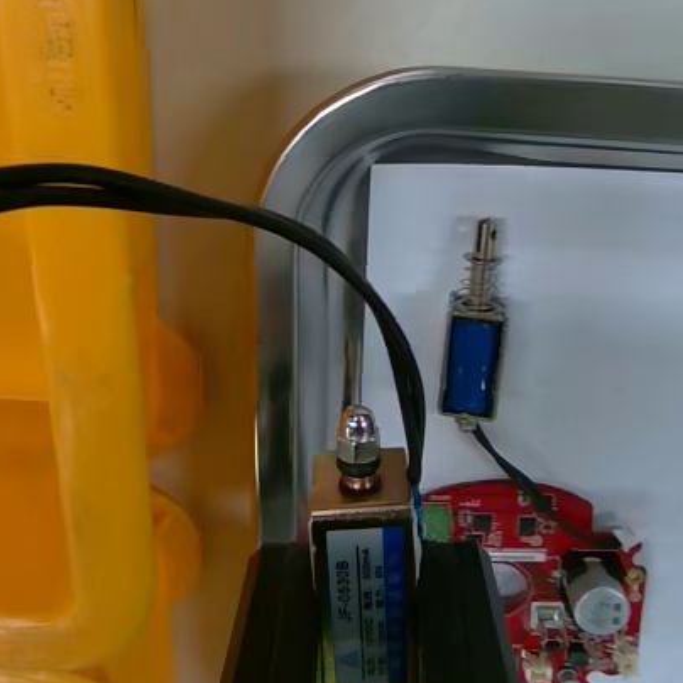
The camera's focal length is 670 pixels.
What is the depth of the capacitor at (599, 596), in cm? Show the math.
Actual size ≈ 1.5 cm
Edge pixels: (572, 610), (620, 586)
Size in pixels = √((620 - 572)² + (610 - 586)²) = 54 px
Depth = focal length × actual size / size in pixels = 670 × 1.5 / 54 = 18.6 cm
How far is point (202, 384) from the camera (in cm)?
18.8
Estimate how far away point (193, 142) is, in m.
0.16
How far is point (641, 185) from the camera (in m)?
0.16
